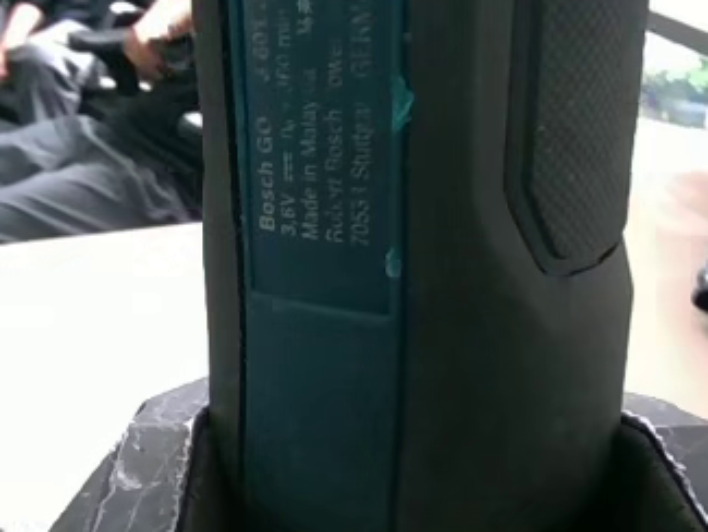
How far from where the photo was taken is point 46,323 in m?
0.526

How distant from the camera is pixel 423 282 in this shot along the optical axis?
0.063 m

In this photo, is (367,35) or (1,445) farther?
(1,445)

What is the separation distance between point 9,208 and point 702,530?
1307mm

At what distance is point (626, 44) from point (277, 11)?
0.084ft

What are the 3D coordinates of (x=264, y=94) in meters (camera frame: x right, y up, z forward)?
(-0.007, 0.012, 0.063)

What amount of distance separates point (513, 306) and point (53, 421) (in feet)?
1.370

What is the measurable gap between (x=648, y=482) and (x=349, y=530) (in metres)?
0.026

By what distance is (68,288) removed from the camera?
565 mm

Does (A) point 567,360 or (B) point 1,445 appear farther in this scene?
(B) point 1,445

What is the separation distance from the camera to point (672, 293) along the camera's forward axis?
59.1cm

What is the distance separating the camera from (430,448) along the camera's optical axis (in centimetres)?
6.7

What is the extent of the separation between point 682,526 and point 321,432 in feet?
0.096

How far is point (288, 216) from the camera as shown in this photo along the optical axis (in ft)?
0.212

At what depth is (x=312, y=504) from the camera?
0.235 feet

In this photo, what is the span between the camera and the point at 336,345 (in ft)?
0.216

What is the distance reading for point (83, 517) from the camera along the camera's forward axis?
6.6cm

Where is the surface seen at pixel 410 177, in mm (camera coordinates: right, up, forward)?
(4, 6, 61)

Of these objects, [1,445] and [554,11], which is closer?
[554,11]

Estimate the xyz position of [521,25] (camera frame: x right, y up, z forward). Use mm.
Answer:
(11, 16, 59)
